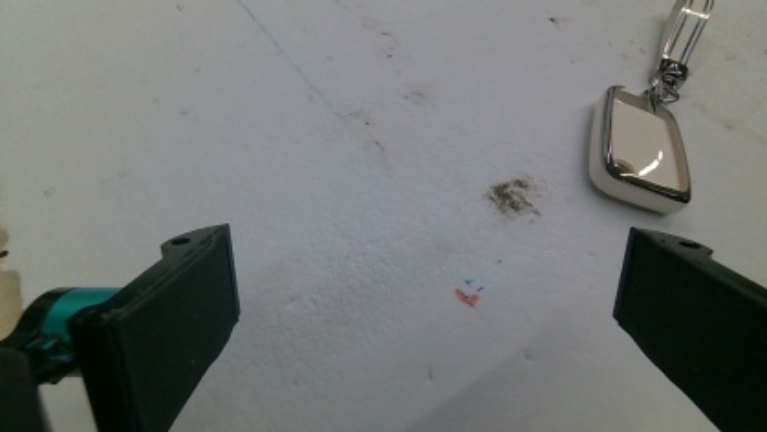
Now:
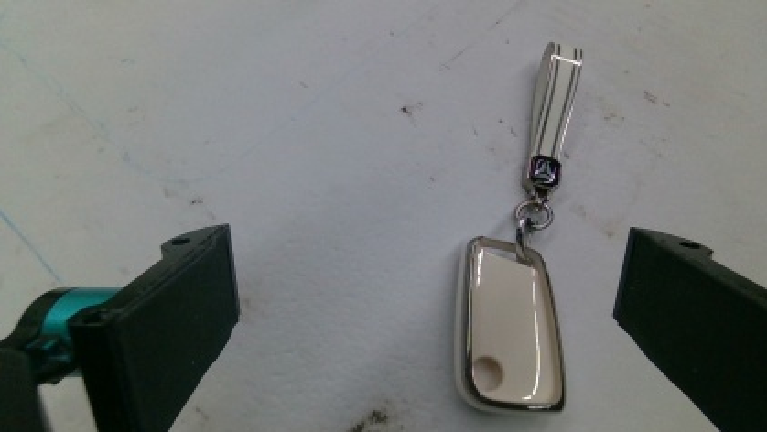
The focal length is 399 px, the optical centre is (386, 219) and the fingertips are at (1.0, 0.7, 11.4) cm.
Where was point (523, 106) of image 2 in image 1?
[652, 37]
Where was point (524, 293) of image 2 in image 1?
[655, 130]
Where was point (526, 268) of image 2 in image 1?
[658, 118]
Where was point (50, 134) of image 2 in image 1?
out of view
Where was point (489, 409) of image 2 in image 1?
[620, 193]
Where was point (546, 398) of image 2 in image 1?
[674, 187]
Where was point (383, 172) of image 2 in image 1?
[532, 50]
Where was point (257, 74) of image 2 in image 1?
out of view
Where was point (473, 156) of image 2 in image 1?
[607, 56]
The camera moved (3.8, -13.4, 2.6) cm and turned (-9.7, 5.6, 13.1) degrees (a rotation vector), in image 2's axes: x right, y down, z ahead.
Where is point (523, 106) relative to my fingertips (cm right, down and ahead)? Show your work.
Match in image 1: (652, 37)
Lens distortion: small
Corrected for the turn = (652, 37) rotated by (9.7, -5.6, -13.1) degrees = (567, -95)
Parallax in y = -95 - 106 = -201 px
Pixels from centre = -95 - 219 = -314 px
Depth = (focal length * move down - pixels from centre * move ahead) / parallax = (399 * (-13.4) - (-314) * 2.6) / (-201) = (-5346.6 - (-816.4)) / (-201) = -4530.2 / (-201) = 22.5 cm
Right of the camera = (x - centre x) * depth / focal length = (523 - 386) * 22.5 / 399 = 7.7 cm
Down from the camera = (y - centre y) * depth / focal length = (106 - 219) * 22.5 / 399 = -6.4 cm
Offset = (right, down, depth) - fingertips = (7.7, -6.4, 22.5) - (1.0, 0.7, 11.4) = (6.7, -7.1, 11.1) cm
Between the fingers? no
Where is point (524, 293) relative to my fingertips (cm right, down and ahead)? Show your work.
Match in image 1: (655, 130)
Lens distortion: small
Corrected for the turn = (655, 130) rotated by (9.7, -5.6, -13.1) degrees = (583, 7)
Parallax in y = 7 - 293 = -286 px
Pixels from centre = 7 - 219 = -212 px
Depth = (focal length * move down - pixels from centre * move ahead) / parallax = (399 * (-13.4) - (-212) * 2.6) / (-286) = (-5346.6 - (-551.2)) / (-286) = -4795.4 / (-286) = 16.8 cm
Right of the camera = (x - centre x) * depth / focal length = (524 - 386) * 16.8 / 399 = 5.8 cm
Down from the camera = (y - centre y) * depth / focal length = (293 - 219) * 16.8 / 399 = 3.1 cm
Offset = (right, down, depth) - fingertips = (5.8, 3.1, 16.8) - (1.0, 0.7, 11.4) = (4.8, 2.4, 5.4) cm
Between the fingers? no
